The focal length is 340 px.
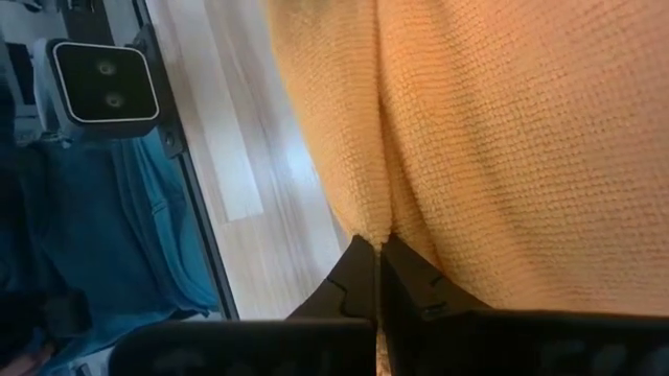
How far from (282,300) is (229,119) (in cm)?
9.2

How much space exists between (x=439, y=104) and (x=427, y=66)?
0.037 ft

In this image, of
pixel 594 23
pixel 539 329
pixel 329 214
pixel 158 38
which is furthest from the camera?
pixel 158 38

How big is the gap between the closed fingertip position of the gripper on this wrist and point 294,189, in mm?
50

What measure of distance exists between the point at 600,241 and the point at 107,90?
0.693 ft

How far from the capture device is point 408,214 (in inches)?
3.95

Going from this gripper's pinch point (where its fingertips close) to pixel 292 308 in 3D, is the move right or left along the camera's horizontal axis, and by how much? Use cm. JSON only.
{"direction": "left", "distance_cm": 3.1}

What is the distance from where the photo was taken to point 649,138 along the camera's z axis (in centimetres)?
7.2

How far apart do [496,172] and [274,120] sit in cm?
9.1

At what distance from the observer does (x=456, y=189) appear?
9.3 cm

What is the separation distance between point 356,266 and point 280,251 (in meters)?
0.085

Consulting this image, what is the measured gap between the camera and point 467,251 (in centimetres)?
9.3

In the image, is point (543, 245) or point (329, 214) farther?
point (329, 214)

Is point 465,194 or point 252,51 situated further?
point 252,51

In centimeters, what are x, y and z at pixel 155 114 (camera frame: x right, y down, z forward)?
(-10.0, -4.2, 18.7)

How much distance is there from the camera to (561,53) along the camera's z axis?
77 mm

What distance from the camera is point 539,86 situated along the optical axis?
8.0 centimetres

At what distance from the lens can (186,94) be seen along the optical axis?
18.4 centimetres

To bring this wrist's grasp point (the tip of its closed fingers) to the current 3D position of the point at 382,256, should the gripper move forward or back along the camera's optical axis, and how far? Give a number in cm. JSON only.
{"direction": "back", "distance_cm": 2.1}

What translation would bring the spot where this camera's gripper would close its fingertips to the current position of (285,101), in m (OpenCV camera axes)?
(-0.031, -0.055, 0.030)

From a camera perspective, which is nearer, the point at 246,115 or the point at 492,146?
the point at 492,146

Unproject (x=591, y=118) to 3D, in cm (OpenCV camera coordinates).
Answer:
(5.8, -1.6, 7.7)

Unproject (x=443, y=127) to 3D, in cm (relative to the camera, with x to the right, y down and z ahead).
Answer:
(3.0, -1.7, 9.3)

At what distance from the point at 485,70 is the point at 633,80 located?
0.030 meters

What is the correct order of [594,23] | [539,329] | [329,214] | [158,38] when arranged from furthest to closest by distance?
[158,38]
[329,214]
[594,23]
[539,329]

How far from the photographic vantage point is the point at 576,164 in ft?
0.261

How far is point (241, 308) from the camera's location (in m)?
0.192
